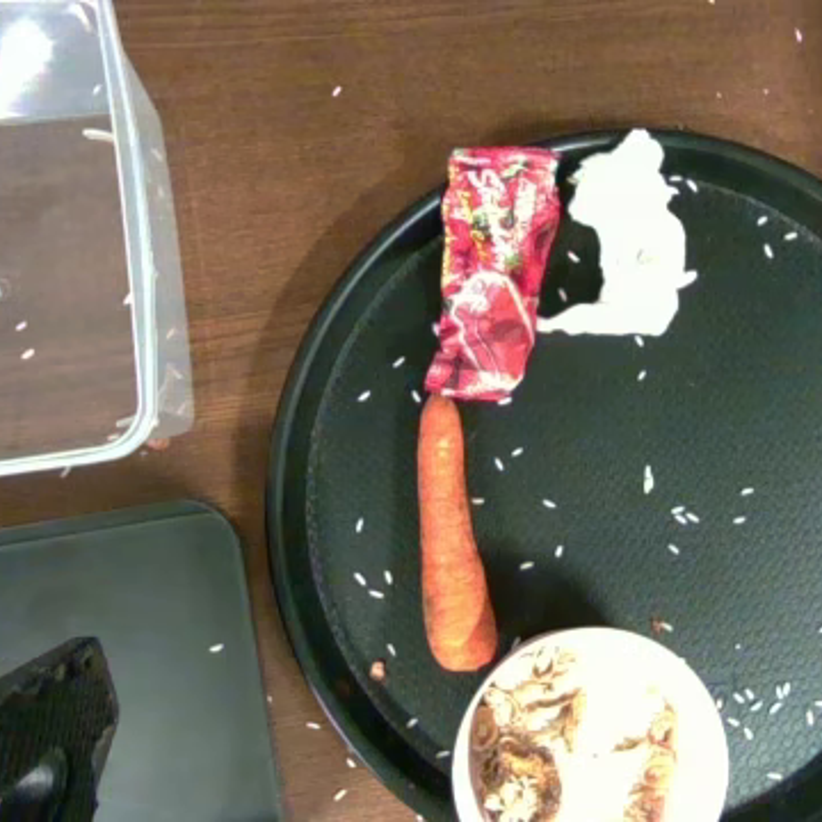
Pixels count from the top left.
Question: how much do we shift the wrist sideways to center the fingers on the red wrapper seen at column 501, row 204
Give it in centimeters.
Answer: 1.1cm right

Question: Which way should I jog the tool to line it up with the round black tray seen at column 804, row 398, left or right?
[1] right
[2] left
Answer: 1

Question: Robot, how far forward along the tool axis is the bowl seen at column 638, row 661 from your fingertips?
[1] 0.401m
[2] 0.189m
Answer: 2

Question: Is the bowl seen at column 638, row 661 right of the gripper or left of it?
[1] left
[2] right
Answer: 2

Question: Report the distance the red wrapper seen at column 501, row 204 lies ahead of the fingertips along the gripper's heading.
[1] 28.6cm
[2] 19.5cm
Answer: 1

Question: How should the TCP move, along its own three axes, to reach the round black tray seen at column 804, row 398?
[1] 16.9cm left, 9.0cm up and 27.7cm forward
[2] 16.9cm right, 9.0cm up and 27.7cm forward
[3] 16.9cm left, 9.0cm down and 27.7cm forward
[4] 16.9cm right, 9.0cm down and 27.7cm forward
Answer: 4

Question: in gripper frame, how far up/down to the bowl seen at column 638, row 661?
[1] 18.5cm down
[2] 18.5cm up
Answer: 1

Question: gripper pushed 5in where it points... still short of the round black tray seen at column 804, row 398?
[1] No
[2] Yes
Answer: 2

